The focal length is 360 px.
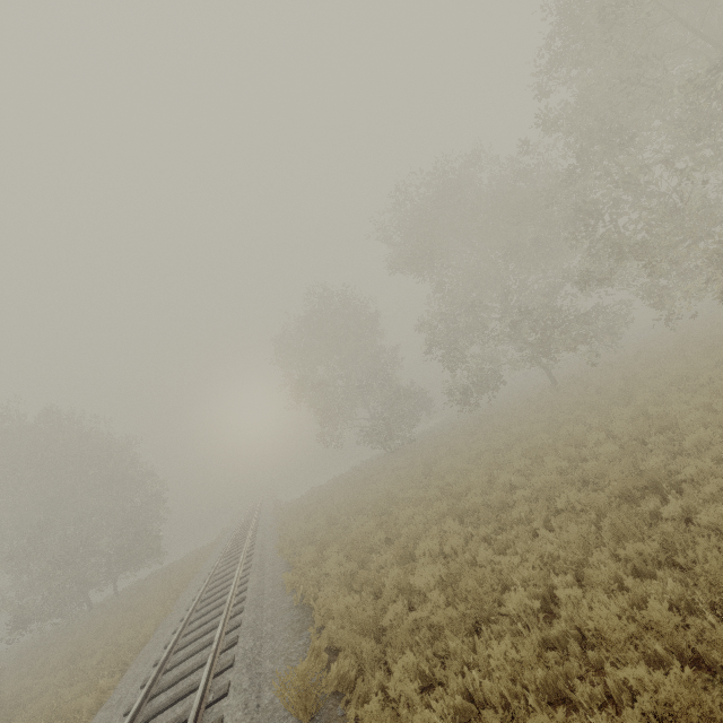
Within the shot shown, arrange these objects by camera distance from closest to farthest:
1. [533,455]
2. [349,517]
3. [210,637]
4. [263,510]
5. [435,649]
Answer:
[435,649]
[210,637]
[533,455]
[349,517]
[263,510]

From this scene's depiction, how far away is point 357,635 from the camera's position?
22.5ft

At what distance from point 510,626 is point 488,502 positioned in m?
5.19

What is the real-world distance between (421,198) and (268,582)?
2346 centimetres

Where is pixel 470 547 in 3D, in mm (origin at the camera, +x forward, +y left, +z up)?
(8711, -2627, -4478)

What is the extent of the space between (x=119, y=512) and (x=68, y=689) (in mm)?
19598

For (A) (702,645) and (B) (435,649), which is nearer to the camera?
(A) (702,645)

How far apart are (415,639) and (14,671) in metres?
28.1

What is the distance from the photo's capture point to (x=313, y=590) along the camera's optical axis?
10.1m

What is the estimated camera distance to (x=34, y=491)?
2728 cm

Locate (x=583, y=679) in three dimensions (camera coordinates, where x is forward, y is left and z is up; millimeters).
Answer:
(4461, -2739, -3924)

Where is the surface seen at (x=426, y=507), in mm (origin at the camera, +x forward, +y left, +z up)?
(12688, -2280, -5134)

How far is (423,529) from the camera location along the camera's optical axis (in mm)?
10914

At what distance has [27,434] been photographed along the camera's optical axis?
28062mm

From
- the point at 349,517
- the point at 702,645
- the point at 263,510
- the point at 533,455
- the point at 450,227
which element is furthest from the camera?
the point at 263,510

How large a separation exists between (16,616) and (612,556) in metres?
33.4

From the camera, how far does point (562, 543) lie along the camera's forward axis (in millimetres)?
6812

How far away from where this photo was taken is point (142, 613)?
61.3 ft

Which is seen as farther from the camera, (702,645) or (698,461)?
(698,461)

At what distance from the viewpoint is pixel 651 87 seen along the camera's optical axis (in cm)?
1385

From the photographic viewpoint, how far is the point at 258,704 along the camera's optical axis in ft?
20.2

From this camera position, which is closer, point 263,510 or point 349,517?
point 349,517
